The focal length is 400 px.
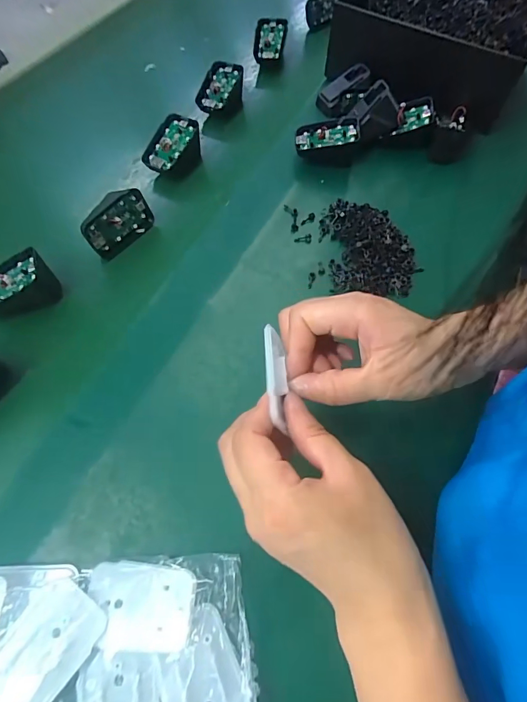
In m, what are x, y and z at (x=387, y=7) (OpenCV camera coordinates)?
(0.152, -0.421, 0.465)

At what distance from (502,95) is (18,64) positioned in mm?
645

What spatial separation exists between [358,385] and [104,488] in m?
0.196

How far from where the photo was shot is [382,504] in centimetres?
19.5

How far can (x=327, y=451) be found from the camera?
0.683 feet

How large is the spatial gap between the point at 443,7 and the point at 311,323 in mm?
497

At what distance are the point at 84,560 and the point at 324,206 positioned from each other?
0.372 metres

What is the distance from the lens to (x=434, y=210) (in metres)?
0.472

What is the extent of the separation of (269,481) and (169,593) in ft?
0.404

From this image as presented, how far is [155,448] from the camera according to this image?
30.8 centimetres

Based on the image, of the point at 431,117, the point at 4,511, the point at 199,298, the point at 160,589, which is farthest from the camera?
the point at 431,117

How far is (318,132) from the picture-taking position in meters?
0.434

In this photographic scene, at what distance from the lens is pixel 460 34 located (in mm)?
439

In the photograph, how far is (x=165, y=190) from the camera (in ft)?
1.520

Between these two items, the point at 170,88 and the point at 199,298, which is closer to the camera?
the point at 199,298

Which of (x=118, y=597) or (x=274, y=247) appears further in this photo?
(x=274, y=247)

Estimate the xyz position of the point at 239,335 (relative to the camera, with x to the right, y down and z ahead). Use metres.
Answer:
(-0.021, -0.015, 0.353)

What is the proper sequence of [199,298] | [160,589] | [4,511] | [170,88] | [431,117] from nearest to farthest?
[160,589] → [4,511] → [199,298] → [431,117] → [170,88]

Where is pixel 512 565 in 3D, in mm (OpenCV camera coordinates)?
(108, 93, 176)

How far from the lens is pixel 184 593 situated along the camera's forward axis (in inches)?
9.88

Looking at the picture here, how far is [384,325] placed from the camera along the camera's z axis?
0.224m

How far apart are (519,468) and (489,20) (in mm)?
523

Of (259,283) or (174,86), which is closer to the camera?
(259,283)
